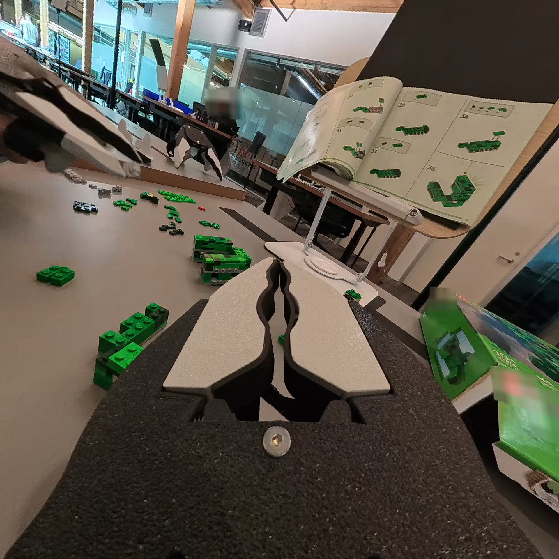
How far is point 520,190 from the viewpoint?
106.66 inches

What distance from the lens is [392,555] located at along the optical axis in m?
0.036

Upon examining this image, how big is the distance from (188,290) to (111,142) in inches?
8.15

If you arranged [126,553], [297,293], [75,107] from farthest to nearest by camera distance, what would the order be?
[75,107] → [297,293] → [126,553]

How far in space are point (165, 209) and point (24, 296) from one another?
0.296 metres

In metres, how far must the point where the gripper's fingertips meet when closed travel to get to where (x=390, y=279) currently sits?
3.727

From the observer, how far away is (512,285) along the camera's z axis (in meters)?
2.856

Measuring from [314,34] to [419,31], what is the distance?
5.018 meters

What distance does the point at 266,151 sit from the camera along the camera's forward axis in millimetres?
4962

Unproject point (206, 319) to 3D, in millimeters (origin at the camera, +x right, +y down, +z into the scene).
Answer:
(-27, 14, 85)

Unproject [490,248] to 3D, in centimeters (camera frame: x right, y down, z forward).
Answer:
(263.5, -39.0, 292.5)

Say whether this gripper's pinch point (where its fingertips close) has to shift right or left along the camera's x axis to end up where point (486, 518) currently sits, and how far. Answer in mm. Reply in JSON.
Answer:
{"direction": "right", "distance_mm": 38}

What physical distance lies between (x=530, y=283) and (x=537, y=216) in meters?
0.771

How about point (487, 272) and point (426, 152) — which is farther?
point (487, 272)

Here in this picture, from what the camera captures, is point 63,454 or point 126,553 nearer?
point 126,553

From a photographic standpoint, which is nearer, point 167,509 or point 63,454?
point 167,509

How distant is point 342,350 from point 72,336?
184mm

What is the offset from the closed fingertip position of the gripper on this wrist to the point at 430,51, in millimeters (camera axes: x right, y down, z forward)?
(243, -356, 233)

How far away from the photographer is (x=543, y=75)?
0.310 m

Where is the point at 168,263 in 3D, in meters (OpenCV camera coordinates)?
(-0.133, -0.019, 0.282)

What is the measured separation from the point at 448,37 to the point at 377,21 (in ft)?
14.829

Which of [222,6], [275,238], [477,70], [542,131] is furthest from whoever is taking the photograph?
[222,6]

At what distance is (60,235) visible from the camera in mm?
248

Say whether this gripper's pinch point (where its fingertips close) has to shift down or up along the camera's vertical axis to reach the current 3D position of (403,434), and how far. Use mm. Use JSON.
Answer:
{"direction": "down", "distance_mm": 45}

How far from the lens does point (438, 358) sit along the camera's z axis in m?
0.310

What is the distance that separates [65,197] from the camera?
1.053 feet

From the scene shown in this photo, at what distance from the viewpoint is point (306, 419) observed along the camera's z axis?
17.7cm
